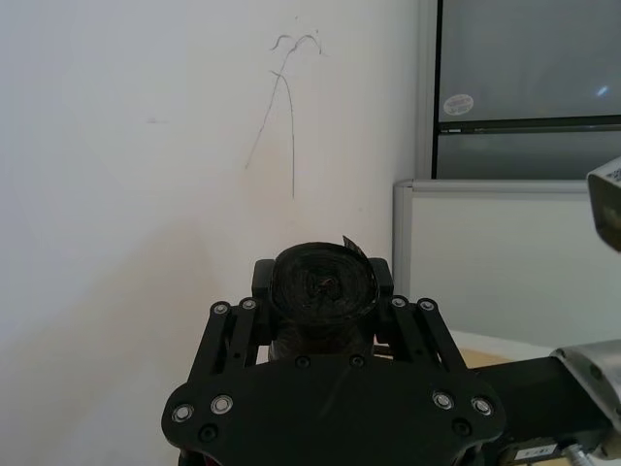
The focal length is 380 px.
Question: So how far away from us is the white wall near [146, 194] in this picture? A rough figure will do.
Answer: 20 cm

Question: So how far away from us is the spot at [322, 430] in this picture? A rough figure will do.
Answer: 10 cm

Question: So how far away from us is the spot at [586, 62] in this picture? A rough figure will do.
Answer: 89 cm

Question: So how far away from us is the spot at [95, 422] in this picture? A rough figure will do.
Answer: 19 cm

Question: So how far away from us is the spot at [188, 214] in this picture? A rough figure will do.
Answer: 23 cm

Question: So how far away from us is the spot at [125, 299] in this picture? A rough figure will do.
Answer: 20 cm

